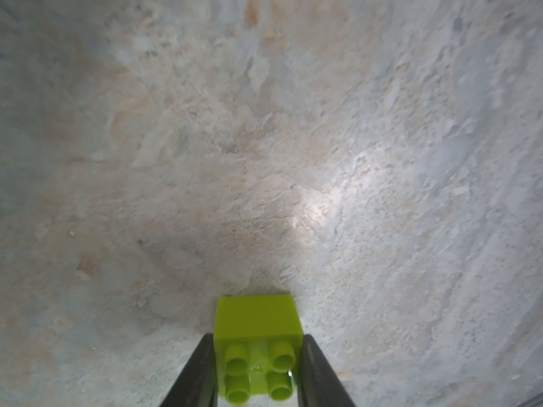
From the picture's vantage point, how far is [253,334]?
7.6 cm

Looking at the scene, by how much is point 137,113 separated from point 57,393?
0.402 ft

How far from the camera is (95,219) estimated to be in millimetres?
72

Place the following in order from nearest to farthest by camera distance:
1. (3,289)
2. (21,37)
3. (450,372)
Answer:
(21,37)
(3,289)
(450,372)

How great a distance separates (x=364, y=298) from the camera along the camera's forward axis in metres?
0.10

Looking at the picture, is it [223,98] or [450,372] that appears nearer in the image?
[223,98]

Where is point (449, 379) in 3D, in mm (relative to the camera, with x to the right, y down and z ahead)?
(105, 98, 135)

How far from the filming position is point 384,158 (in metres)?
0.08

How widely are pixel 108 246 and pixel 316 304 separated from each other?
0.08 metres

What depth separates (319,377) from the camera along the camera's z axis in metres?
0.07

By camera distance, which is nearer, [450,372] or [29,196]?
[29,196]

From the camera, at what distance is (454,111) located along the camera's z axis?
0.08m

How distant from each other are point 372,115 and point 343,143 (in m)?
0.01

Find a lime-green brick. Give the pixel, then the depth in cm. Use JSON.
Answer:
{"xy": [256, 317], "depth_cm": 8.2}

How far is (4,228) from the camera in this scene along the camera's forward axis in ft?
0.22

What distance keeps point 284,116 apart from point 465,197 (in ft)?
0.25

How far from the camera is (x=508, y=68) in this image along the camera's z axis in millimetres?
76

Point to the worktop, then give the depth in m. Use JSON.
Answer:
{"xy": [320, 205], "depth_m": 0.082}

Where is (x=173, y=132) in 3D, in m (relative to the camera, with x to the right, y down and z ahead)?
(-0.029, -0.020, 0.067)
